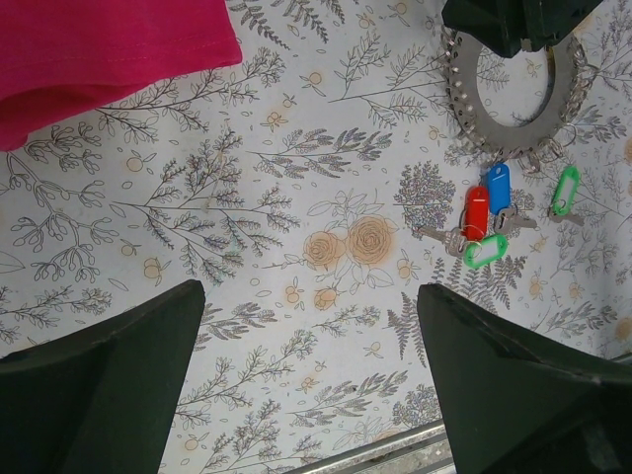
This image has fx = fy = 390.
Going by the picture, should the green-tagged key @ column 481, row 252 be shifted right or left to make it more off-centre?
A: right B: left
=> A
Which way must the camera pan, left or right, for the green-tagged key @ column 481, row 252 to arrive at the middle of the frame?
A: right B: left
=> A
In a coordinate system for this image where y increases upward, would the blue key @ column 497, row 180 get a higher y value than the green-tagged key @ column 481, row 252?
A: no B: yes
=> B
